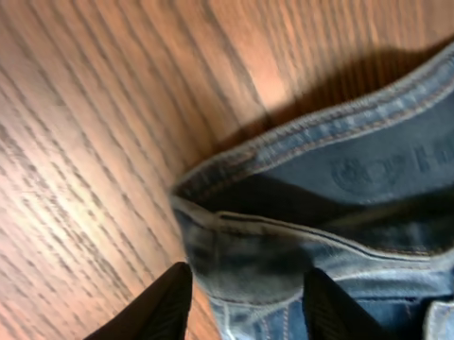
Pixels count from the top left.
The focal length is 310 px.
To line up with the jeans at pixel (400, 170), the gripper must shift right.
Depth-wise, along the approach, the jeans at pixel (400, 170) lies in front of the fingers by 2.5 centimetres.
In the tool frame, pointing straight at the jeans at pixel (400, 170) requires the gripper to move up.
